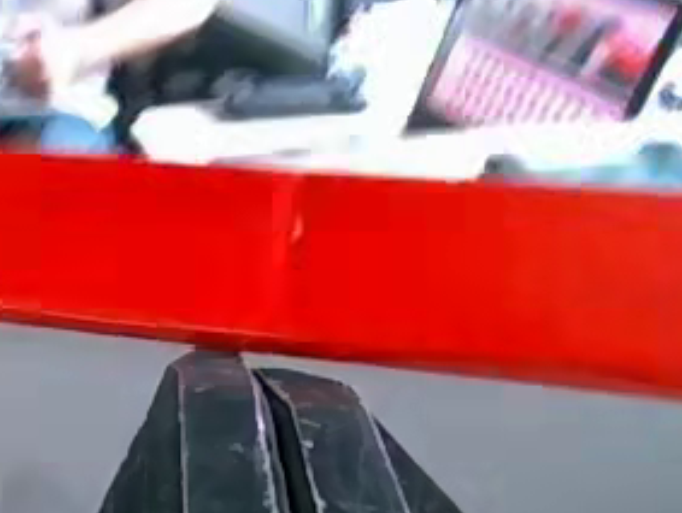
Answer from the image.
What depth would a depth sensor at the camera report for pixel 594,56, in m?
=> 0.889 m
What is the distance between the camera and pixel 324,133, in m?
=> 1.089 m
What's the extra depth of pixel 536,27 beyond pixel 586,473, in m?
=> 0.773 m
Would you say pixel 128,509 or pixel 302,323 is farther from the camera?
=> pixel 302,323
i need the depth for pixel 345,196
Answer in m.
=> 0.126 m
